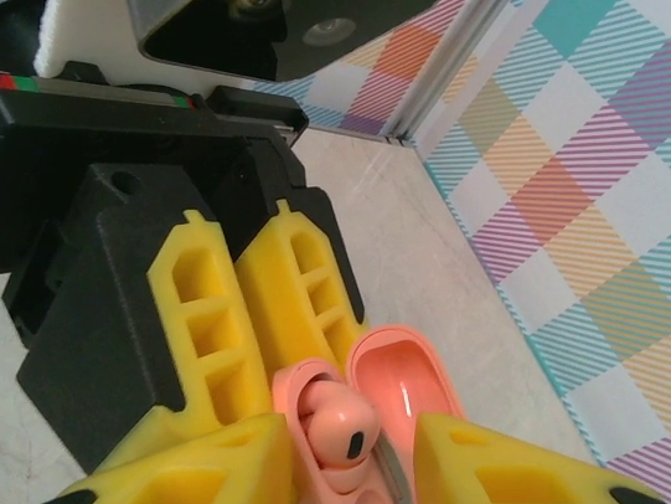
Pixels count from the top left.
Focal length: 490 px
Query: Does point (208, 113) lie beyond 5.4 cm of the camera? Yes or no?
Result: yes
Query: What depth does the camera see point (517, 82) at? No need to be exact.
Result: 70 cm
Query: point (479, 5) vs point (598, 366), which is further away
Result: point (479, 5)
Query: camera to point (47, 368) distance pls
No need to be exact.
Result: 10 cm
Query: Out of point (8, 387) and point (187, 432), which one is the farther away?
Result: point (8, 387)
